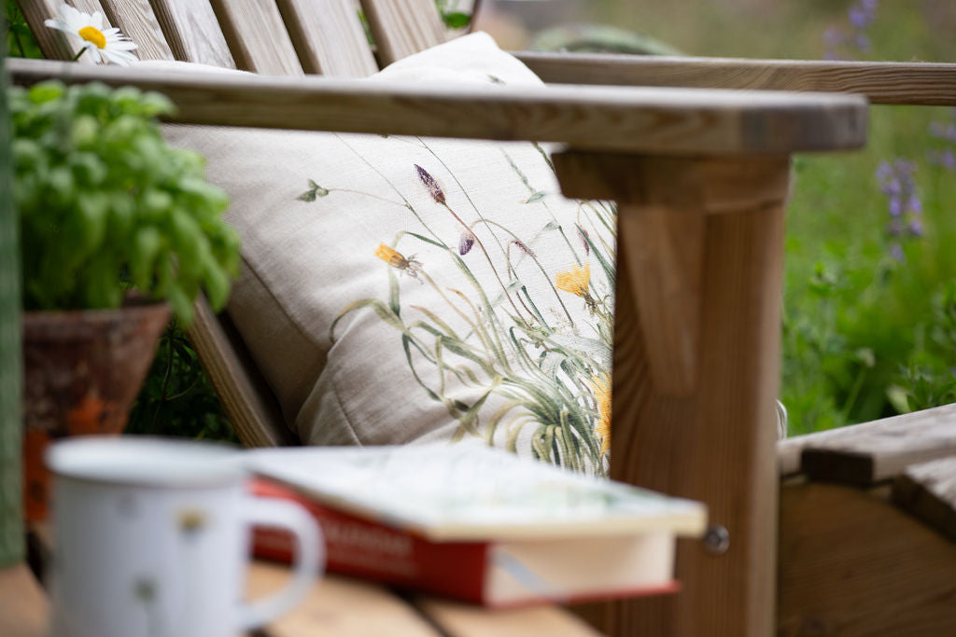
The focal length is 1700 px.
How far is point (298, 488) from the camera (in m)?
0.80
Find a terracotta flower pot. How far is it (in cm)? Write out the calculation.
Location: (80, 379)
Edges: (27, 518), (133, 302)
Size in pixels = sqrt((133 - 27)^2 + (518 - 302)^2) = 241 px
Actual size: about 11.9 cm
Distance = focal length * actual size / size in pixels = 1700 * 11.9 / 241 = 83.9 cm
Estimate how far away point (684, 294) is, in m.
0.90
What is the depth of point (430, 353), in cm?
115.8
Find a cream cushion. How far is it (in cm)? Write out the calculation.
Location: (420, 278)
Edges: (167, 129), (607, 404)
Size in pixels = sqrt((607 - 167)^2 + (404 - 129)^2) = 519 px
Actual size: about 36.9 cm
Distance = focal length * actual size / size in pixels = 1700 * 36.9 / 519 = 120.9 cm
